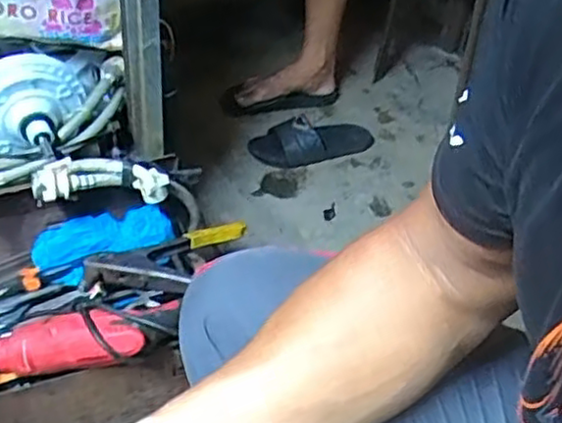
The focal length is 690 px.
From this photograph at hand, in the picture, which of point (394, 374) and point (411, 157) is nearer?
point (394, 374)

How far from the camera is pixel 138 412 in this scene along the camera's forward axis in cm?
86.6

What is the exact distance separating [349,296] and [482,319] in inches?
3.45

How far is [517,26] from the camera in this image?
0.982 feet

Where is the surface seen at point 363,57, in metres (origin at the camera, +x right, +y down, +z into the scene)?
(0.201, -0.374, 1.686)

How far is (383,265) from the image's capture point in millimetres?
444

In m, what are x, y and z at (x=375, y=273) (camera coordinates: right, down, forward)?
(0.060, 0.040, 0.443)

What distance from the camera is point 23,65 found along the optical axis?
2.790ft

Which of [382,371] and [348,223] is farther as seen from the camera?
[348,223]

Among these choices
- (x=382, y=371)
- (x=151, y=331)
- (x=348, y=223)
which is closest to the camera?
(x=382, y=371)

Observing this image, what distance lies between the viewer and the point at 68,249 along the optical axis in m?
0.893

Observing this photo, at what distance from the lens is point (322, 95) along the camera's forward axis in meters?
1.540

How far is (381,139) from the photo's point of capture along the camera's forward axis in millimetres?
1449

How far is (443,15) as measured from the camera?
5.817ft

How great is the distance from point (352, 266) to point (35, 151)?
57.1 centimetres

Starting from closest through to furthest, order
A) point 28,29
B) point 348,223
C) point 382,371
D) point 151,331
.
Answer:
1. point 382,371
2. point 151,331
3. point 28,29
4. point 348,223

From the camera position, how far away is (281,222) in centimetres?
122.8

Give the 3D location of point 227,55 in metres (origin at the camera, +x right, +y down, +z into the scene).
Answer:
(-0.141, -0.408, 1.820)

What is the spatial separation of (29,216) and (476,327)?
0.646m

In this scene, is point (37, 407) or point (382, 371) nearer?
point (382, 371)

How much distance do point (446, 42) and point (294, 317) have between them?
4.967ft

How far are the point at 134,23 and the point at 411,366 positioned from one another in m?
0.615

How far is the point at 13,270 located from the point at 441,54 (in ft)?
4.064
